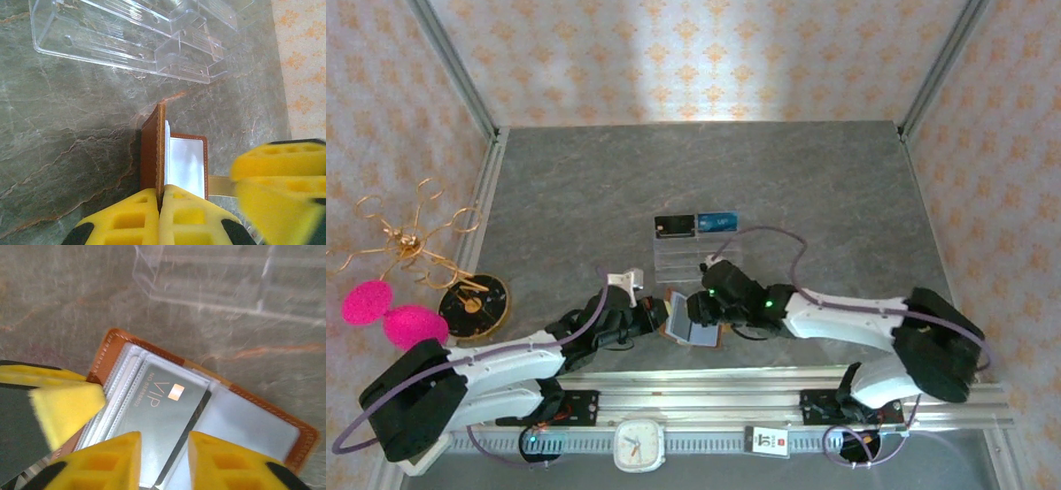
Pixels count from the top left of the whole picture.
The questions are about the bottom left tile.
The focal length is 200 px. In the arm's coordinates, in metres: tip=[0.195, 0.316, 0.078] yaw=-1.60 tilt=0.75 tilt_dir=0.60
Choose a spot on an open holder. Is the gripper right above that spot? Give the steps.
Open holder: at (300, 437)
Spot straight below the gripper: (201, 424)
Offset right in the image ~ 0.059 m
Offset up in the image ~ -0.004 m
Image right, in the arm's axes = (cos(yaw), sin(yaw)) = (cos(-1.60), sin(-1.60)) = (-0.029, -1.000)
Image up, in the arm's axes = (-sin(yaw), cos(yaw)) = (1.000, -0.029)
Move = offset right * image right + offset up * image up = 0.059 * (-0.029, -1.000) + (-0.004) * (1.000, -0.029) = (-0.006, -0.059) m
Goal = tip + move = (0.195, 0.316) + (-0.006, -0.059) = (0.189, 0.257) m
Distance to move = sqrt((-0.006)**2 + (-0.059)**2) = 0.059 m
Lined up (within 0.02 m)? 0.059 >= 0.02, so no
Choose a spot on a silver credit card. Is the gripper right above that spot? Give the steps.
Silver credit card: at (158, 408)
Spot straight below the gripper: (201, 424)
Offset right in the image ~ -0.022 m
Offset up in the image ~ 0.012 m
Image right, in the arm's axes = (cos(yaw), sin(yaw)) = (cos(-1.60), sin(-1.60)) = (-0.029, -1.000)
Image up, in the arm's axes = (-sin(yaw), cos(yaw)) = (1.000, -0.029)
Move = offset right * image right + offset up * image up = -0.022 * (-0.029, -1.000) + 0.012 * (1.000, -0.029) = (0.013, 0.022) m
Goal = tip + move = (0.195, 0.316) + (0.013, 0.022) = (0.208, 0.338) m
Distance to move = sqrt(0.013**2 + 0.022**2) = 0.026 m
Lined up (within 0.02 m)? 0.026 >= 0.02, so no
